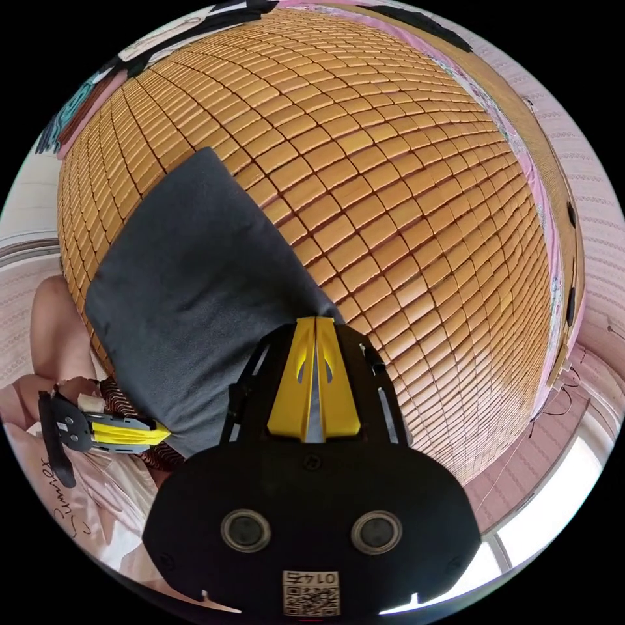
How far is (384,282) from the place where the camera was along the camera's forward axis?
0.177 meters

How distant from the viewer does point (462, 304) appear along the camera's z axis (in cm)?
19.3

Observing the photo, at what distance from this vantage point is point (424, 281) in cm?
18.2

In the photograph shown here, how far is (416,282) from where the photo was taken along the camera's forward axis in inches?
7.12

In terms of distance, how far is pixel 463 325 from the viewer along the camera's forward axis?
0.198 metres

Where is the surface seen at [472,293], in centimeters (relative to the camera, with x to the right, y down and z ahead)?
(21.8, -3.3, 19.1)

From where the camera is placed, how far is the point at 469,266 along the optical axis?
0.593 ft

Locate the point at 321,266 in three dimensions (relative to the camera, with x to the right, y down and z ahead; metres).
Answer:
(0.007, -0.049, 0.168)

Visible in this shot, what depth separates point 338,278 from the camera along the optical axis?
17.3 cm

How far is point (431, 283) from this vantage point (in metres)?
0.183

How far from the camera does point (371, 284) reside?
17.6cm
